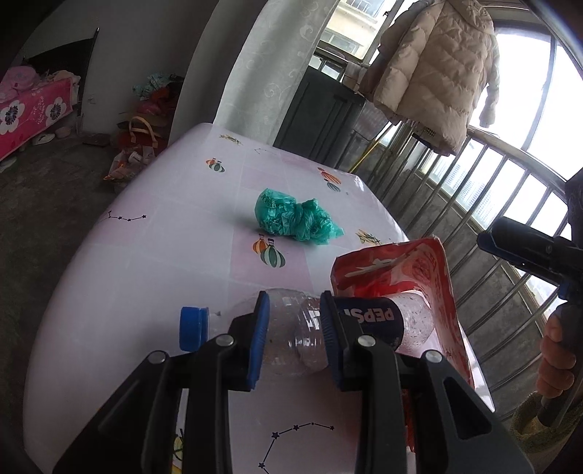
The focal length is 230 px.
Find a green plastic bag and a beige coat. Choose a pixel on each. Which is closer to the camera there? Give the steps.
Green plastic bag: pixel (278, 213), depth ~ 27.2 cm
Beige coat: pixel (423, 84), depth ~ 61.2 cm
Compare the depths: 27.2 < 61.2
Closer: green plastic bag
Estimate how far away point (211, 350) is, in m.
0.071
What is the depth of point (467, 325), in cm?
75.8
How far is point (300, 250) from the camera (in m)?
0.286
